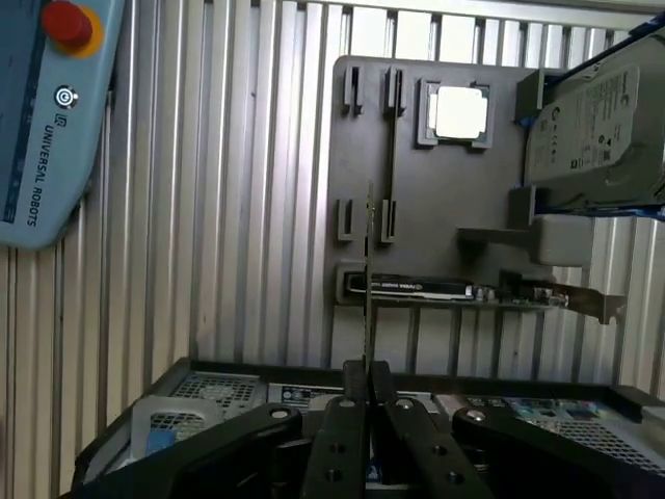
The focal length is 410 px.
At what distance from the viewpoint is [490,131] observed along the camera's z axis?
0.347 meters

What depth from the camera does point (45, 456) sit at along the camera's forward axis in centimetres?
36.2

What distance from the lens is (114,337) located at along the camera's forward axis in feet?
1.174

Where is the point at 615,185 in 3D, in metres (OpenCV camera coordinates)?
(0.175, -0.042, 0.250)

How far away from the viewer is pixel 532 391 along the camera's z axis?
0.362 metres

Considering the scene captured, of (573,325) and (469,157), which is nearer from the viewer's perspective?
(469,157)

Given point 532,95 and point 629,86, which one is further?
point 532,95

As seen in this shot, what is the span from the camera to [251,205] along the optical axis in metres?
0.359

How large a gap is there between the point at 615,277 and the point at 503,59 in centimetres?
22.7

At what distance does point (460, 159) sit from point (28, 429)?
451 mm

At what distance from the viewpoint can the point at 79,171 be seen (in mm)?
314

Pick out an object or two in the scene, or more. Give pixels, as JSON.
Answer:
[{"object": "ram", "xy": [369, 281]}]

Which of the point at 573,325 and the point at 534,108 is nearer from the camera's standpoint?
the point at 534,108

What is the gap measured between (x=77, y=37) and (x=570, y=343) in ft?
1.585

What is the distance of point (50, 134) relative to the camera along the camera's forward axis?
12.17 inches

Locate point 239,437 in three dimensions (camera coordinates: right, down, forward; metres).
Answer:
(-0.020, 0.041, 0.090)

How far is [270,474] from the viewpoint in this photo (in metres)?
0.098

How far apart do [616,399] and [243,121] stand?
0.406 metres
